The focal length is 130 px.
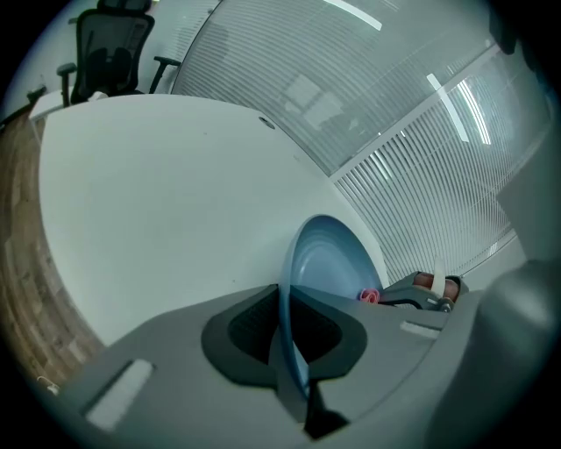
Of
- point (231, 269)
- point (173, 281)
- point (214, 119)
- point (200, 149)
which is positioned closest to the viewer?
point (173, 281)

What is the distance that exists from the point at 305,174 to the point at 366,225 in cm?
43.0

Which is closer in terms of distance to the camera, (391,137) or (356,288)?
(356,288)

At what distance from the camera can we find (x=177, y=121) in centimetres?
13.1

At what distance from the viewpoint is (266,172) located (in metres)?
0.207

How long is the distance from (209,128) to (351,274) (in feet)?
1.101

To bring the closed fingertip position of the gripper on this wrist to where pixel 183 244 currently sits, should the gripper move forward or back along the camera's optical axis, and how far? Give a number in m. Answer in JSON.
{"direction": "back", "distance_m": 0.027}

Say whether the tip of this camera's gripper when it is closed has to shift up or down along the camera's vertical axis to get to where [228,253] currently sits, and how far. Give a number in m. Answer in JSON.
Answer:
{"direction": "up", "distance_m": 0.029}

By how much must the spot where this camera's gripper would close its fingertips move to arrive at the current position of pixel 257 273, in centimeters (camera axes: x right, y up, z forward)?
(-2.9, 0.9, 0.1)

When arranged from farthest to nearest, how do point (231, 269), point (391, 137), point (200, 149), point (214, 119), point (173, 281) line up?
1. point (391, 137)
2. point (214, 119)
3. point (200, 149)
4. point (231, 269)
5. point (173, 281)

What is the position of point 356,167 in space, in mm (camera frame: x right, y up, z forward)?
(293, 219, 455)

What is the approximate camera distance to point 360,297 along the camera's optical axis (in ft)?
0.570

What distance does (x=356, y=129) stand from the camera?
1.259 ft

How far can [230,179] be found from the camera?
146 mm

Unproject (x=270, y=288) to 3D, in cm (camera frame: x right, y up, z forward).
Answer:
(-0.9, -5.1, 9.8)

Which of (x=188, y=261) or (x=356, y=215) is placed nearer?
(x=188, y=261)

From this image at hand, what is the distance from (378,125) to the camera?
1.138 feet

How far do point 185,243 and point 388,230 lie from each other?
28.72 inches

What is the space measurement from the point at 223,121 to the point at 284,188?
182 mm

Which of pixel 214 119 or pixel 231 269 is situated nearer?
pixel 231 269

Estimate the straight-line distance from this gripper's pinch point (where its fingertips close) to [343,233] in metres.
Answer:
0.135

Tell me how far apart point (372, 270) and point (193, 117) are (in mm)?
407

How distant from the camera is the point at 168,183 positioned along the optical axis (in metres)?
0.093

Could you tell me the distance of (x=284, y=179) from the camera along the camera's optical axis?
9.18 inches

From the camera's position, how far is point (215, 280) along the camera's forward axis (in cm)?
8.6

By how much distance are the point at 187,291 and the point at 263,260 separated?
0.069 m

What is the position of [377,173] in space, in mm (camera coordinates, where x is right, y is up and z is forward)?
(377, 196, 435)
